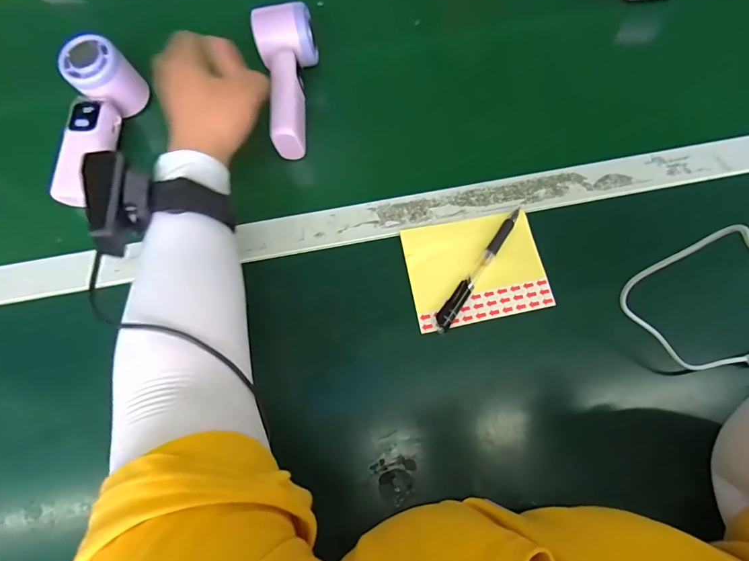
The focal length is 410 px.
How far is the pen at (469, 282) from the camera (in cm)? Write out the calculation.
Opposite edges: (517, 208), (438, 332)
Actual size across the line of sight ≈ 13.3 cm
Size in the image = √((517 - 438)² + (332 - 208)²) = 147 px
Distance = focal length × actual size / size in the image = 410 × 13.3 / 147 = 37.1 cm
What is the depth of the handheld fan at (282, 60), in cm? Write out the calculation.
Opposite edges: (274, 4), (301, 159)
Actual size across the line of sight ≈ 16.0 cm
Size in the image = √((301 - 274)² + (159 - 4)²) = 157 px
Distance = focal length × actual size / size in the image = 410 × 16.0 / 157 = 41.8 cm
